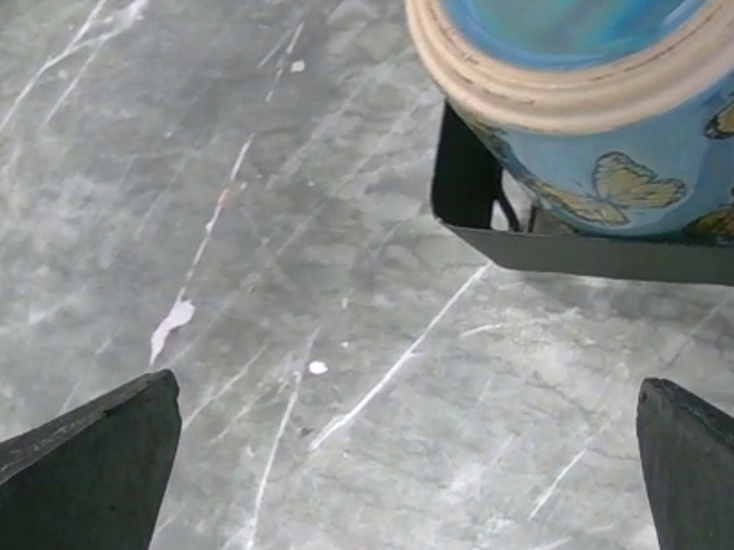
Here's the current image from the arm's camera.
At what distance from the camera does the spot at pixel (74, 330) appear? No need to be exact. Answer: 40 cm
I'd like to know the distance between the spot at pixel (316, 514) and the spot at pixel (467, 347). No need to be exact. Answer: 9 cm
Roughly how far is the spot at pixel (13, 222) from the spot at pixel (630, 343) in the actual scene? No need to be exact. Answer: 33 cm
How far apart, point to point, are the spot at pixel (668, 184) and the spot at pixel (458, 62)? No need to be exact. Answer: 6 cm
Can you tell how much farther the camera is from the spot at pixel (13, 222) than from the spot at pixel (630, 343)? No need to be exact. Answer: 17 cm
